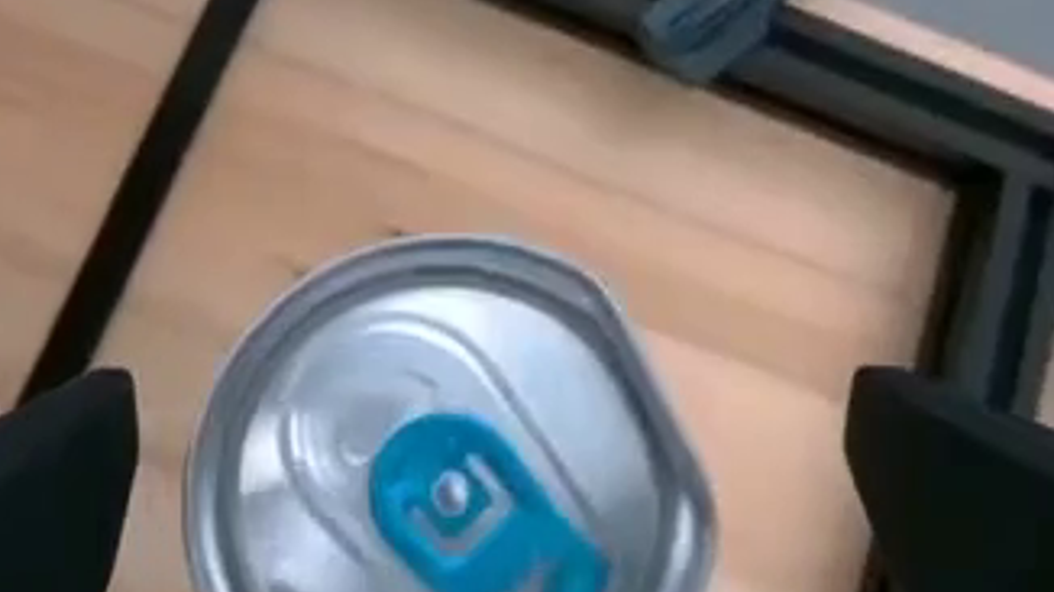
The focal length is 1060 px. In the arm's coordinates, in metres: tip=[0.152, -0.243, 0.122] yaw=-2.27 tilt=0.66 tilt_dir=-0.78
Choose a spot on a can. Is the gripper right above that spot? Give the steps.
Can: at (454, 509)
Going straight down, the gripper lands at: (506, 407)
Error right in the image ≈ -0.006 m
Error up in the image ≈ -0.010 m
Image right, in the arm's axes = (cos(yaw), sin(yaw)) = (cos(-2.27), sin(-2.27)) = (-0.644, -0.765)
Image up, in the arm's axes = (-sin(yaw), cos(yaw)) = (0.765, -0.644)
Move = error right · image right + error up · image up = -0.006 · (-0.644, -0.765) + (-0.010) · (0.765, -0.644) = (-0.004, 0.011) m
New position = tip + move = (0.152, -0.243) + (-0.004, 0.011) = (0.148, -0.232) m
Distance to move = √((-0.004)² + 0.011²) = 0.012 m
Lined up (within 0.02 m)? 0.012 < 0.02, so yes
